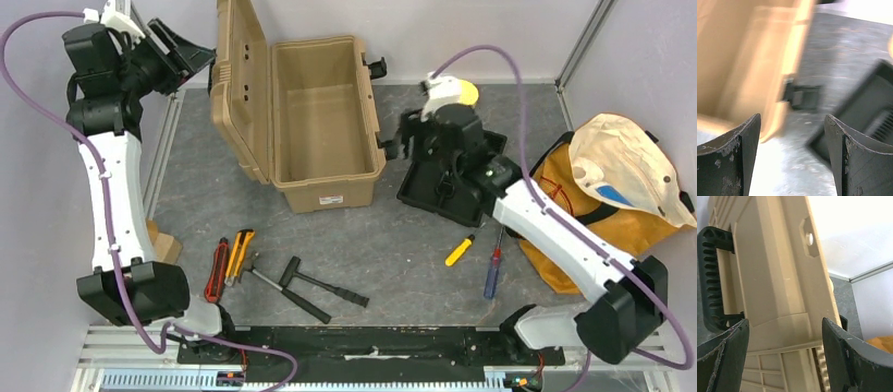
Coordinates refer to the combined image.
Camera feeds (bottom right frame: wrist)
Query: how far till the fingertips are even with the lid at (775,279)
Result: roughly 1.9 in
Query: What's the horizontal offset of the lid at (775,279) from the tool tip in this view?
Result: 0.4 in to the left
